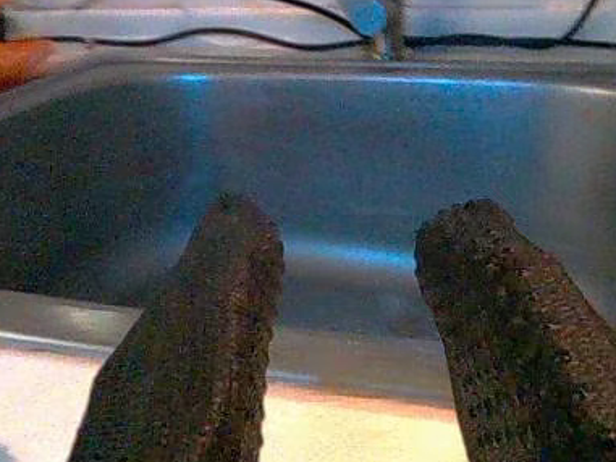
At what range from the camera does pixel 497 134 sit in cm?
47.8

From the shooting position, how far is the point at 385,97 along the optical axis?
0.493m

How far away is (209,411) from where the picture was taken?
0.064 meters

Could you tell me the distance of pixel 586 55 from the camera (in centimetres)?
50.9

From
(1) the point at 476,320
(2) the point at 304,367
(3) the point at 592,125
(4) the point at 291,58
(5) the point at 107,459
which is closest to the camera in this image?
(5) the point at 107,459

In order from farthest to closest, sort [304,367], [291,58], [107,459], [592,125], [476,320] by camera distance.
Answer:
[291,58] → [592,125] → [304,367] → [476,320] → [107,459]

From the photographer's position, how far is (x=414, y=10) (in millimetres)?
555

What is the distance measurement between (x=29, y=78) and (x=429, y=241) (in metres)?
0.475

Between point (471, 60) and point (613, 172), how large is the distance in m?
0.142

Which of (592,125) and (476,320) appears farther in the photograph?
(592,125)

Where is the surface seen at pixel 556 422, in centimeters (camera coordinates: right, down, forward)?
(2.5, 1.9, 6.7)

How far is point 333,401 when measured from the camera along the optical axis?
150mm

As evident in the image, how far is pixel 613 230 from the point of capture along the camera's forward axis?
1.468 ft

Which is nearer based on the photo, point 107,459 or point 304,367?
point 107,459

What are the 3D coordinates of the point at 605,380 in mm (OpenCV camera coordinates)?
(29, 15, 65)

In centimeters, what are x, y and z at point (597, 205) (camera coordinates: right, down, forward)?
(20.1, -1.8, 45.4)

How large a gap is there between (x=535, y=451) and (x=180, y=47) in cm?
57.6

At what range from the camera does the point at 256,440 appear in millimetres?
74

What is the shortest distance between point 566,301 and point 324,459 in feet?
0.251

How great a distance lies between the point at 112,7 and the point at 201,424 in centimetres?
62.9

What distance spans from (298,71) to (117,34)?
0.219 m

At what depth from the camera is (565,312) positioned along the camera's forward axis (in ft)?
0.240

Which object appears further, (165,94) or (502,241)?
(165,94)
